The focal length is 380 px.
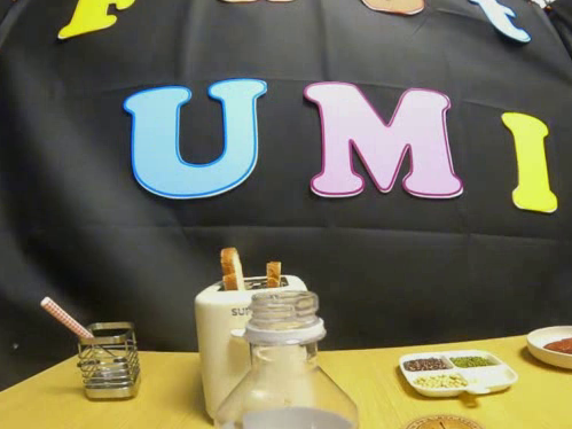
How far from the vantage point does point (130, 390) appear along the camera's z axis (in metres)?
0.415

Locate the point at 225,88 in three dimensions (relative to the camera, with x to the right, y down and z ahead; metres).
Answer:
(-0.130, -0.327, 0.794)

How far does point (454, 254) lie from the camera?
77.2cm

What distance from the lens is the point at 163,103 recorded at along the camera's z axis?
30.58 inches

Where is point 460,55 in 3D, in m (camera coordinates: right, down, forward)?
(0.474, -0.537, 0.886)

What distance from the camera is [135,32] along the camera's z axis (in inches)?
32.00

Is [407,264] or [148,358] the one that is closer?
[148,358]

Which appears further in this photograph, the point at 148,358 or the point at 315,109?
the point at 315,109

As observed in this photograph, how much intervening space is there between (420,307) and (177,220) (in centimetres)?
54.8

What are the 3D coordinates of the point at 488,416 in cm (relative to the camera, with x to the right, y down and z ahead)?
(23.1, 24.2, 31.3)

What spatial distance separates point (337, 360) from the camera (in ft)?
1.878

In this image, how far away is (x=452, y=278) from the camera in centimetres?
76.2

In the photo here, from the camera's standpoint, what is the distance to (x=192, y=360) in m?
0.592

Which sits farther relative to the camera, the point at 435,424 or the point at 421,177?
the point at 421,177

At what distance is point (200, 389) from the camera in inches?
17.92

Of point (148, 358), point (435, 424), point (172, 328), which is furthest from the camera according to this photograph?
point (172, 328)

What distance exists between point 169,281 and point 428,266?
541mm

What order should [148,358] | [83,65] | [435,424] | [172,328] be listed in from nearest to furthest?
[435,424], [148,358], [172,328], [83,65]

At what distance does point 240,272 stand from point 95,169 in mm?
498

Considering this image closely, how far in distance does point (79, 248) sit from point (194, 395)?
0.452 metres

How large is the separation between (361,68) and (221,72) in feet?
1.060

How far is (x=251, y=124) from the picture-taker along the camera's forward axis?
2.564ft

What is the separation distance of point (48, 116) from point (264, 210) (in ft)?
1.928
